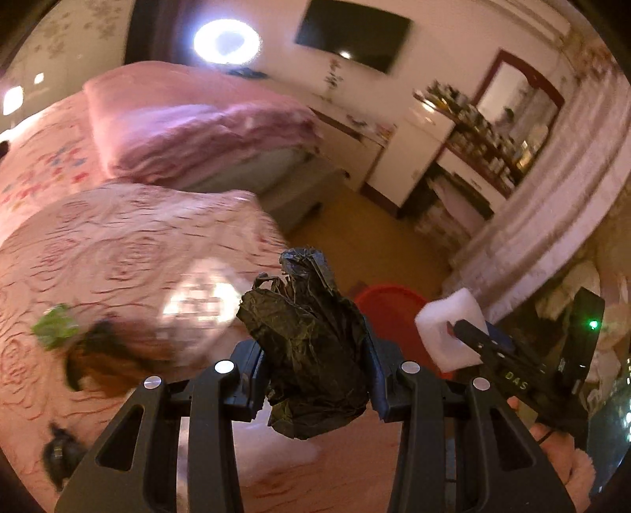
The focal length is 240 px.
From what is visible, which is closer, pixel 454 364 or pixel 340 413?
pixel 340 413

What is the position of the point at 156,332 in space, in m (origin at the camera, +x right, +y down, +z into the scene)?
(-0.148, 0.065, 0.185)

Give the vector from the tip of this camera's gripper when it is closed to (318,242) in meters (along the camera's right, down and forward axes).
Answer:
(0.018, -0.134, 1.062)

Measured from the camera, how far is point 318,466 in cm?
16.1

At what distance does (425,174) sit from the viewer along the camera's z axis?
56.33 inches

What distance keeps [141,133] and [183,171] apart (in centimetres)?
16.4

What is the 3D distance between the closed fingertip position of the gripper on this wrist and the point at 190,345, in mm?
118

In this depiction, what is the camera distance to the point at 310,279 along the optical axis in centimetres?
10.3

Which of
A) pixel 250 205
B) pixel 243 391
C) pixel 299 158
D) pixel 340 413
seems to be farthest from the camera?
pixel 299 158

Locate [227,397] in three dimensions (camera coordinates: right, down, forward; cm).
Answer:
(-2.7, 4.2, 6.4)

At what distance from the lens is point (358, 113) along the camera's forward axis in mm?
1650

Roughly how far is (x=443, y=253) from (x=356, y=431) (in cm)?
155.5

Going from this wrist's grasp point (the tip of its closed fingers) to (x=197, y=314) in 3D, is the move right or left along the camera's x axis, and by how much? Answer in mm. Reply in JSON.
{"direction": "left", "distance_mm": 98}

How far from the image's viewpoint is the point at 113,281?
0.20 meters

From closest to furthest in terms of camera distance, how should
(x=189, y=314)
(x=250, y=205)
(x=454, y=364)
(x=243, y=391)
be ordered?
(x=243, y=391) < (x=189, y=314) < (x=454, y=364) < (x=250, y=205)

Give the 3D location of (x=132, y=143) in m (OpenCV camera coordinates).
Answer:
(-0.433, -0.282, 0.403)

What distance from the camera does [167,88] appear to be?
0.64 metres

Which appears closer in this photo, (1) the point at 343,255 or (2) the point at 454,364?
(2) the point at 454,364

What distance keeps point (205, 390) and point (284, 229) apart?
39.72 inches

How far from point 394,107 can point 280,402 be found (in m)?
1.94

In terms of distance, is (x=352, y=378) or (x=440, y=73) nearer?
(x=352, y=378)

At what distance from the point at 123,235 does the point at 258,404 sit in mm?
286

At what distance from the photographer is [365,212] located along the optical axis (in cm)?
149.0

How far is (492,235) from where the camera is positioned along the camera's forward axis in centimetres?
96.3

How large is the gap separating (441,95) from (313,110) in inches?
34.42

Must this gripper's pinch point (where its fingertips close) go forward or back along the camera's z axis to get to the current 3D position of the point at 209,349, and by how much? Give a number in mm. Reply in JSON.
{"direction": "forward", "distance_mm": 48}

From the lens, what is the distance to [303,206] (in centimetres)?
105.9
